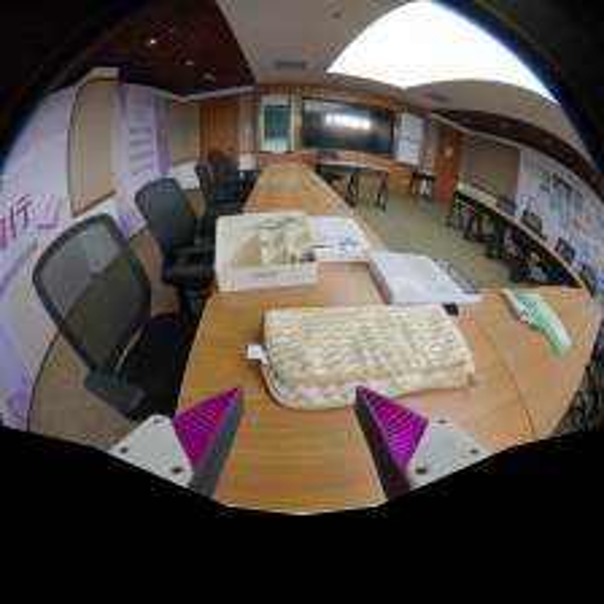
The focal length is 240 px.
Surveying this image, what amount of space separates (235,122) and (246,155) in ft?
2.92

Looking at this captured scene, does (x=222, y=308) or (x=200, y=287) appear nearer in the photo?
(x=222, y=308)

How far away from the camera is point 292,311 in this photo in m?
0.40

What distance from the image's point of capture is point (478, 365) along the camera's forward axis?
1.103 ft

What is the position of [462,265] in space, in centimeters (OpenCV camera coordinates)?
(192.8, -42.8, 234.3)

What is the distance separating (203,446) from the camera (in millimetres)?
79

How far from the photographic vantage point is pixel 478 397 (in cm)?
28.4

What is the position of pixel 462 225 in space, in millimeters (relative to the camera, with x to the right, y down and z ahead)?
(3197, -1518, 3727)

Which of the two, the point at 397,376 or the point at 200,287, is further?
the point at 200,287

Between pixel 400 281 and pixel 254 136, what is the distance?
17.748ft

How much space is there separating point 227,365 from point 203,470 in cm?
28.3

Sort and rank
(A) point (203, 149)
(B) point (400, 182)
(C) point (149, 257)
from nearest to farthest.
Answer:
(C) point (149, 257) < (A) point (203, 149) < (B) point (400, 182)

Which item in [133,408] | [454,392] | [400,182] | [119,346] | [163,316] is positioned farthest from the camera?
[400,182]

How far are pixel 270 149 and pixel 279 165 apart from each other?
2.83 meters

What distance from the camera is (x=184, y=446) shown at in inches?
2.97

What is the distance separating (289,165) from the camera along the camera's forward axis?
2.45 metres

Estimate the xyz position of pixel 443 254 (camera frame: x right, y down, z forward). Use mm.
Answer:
(1753, -576, 2517)

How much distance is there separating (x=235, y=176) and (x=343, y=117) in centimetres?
363.8

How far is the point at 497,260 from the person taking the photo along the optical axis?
269.1cm

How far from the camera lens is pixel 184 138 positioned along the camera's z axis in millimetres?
3897

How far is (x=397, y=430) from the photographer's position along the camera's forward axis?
0.300 ft

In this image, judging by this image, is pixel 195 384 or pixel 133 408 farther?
pixel 133 408

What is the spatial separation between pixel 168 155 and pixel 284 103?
2.71 meters
